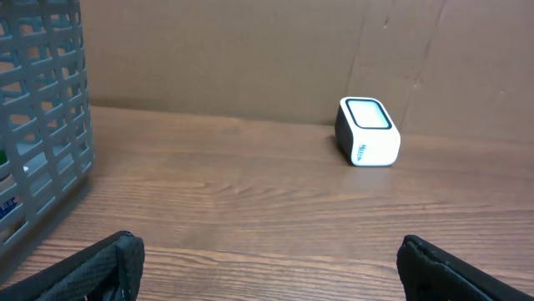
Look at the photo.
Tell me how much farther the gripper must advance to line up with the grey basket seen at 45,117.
16.2 cm forward.
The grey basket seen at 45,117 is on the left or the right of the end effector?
Confirmed: left.
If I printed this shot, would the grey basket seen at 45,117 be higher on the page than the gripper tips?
Yes.
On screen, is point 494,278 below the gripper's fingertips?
Yes.
